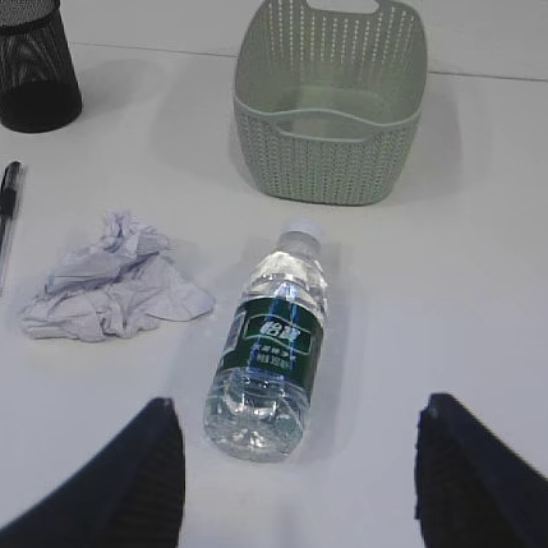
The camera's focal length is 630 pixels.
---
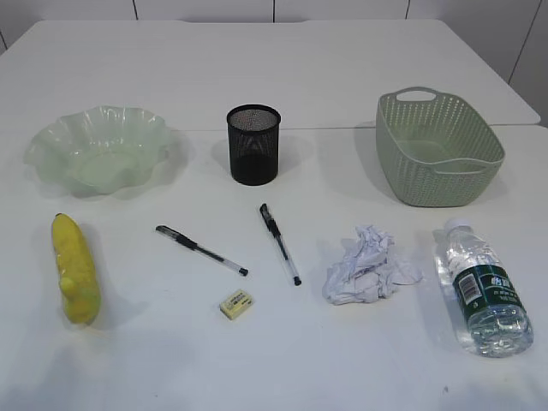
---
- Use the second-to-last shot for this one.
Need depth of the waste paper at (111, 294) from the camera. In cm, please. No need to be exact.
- Roughly 43 cm from the viewpoint.
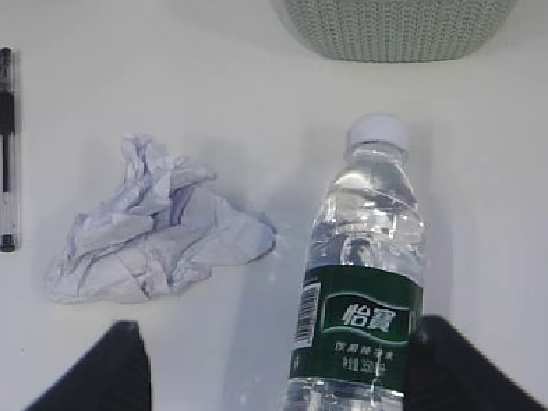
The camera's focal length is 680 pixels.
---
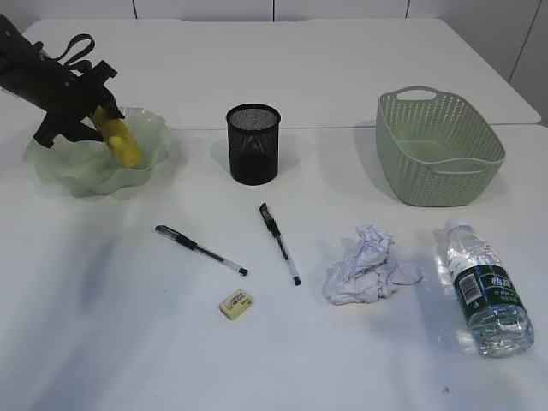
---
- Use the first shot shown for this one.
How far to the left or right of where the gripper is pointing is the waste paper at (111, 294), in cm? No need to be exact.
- Just about 12 cm to the left.
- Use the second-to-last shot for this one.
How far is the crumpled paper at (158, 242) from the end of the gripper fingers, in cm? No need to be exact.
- roughly 26 cm
